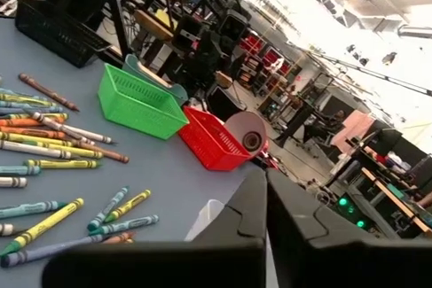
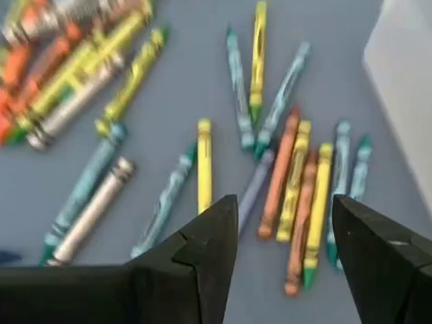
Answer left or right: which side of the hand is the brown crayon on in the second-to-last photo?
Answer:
Left.
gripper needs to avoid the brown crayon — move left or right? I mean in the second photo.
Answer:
Left.
